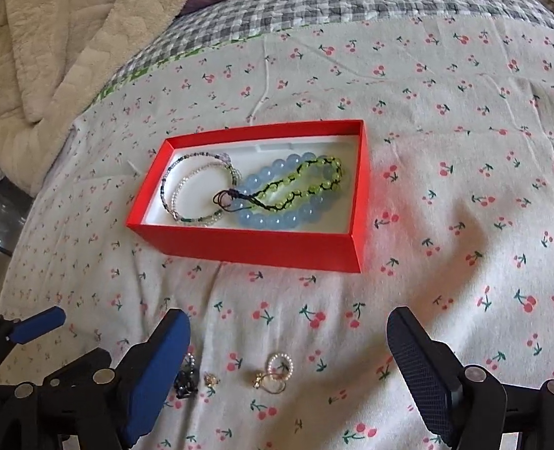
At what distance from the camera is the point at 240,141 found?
0.251 m

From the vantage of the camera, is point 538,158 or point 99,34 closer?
point 538,158

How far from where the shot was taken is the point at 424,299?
17.5 centimetres

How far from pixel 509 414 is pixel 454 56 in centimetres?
34.2

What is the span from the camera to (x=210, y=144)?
0.863 ft

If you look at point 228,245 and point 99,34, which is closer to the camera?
point 228,245

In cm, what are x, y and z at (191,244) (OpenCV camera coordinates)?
(-6.6, 1.5, 23.4)

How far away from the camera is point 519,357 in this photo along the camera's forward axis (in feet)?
0.444

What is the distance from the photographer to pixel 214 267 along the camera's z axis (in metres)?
0.251

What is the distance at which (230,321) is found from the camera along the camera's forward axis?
22.0 centimetres

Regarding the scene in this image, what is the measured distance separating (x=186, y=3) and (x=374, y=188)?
58.7 centimetres

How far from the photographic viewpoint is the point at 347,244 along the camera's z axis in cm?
17.3

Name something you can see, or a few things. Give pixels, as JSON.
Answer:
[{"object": "pale blue bead bracelet", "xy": [292, 218]}, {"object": "thin dark bead strand", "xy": [192, 173]}]

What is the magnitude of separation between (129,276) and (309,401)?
0.198m

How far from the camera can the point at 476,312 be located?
15.5cm

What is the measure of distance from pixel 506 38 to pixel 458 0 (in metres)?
0.098

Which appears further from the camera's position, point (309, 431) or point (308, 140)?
point (308, 140)

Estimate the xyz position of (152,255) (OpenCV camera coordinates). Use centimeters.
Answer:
(-11.8, 2.8, 27.6)
